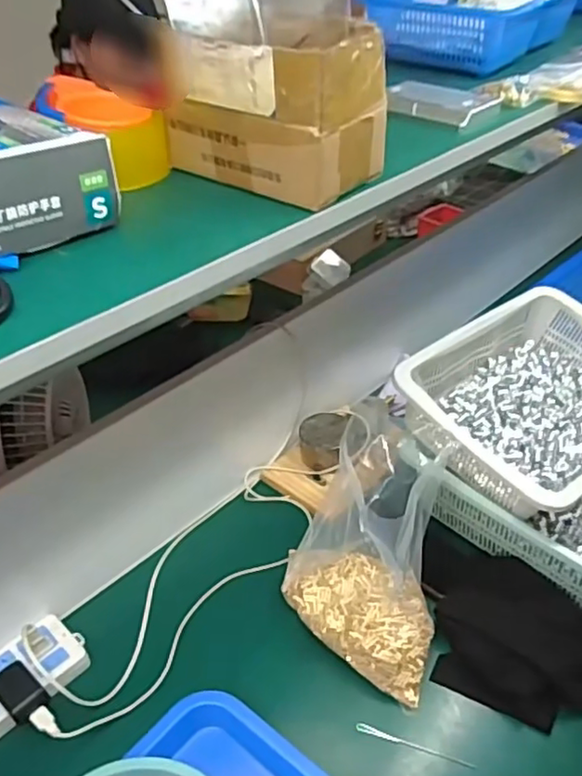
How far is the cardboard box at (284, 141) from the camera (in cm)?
51.1
